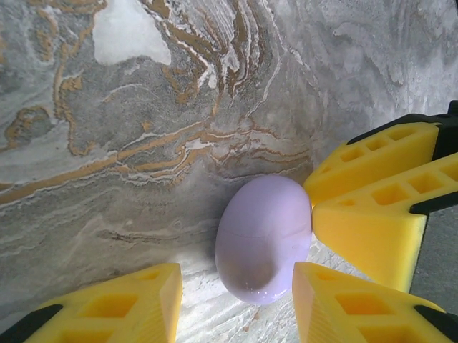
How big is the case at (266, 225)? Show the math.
True size ≈ 4.7 cm
Edges: (249, 302), (278, 176)
Size in pixels = √((278 - 249)² + (302 - 176)²) = 129 px
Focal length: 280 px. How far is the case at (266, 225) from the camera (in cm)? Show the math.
Depth = focal length · true size / size in pixels = 280 · 4.7 / 129 = 10.2 cm
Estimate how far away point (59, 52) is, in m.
0.06
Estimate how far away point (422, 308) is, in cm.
6.1
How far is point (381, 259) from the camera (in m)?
0.10
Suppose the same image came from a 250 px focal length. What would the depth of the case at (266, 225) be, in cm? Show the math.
Depth = focal length · true size / size in pixels = 250 · 4.7 / 129 = 9.1 cm
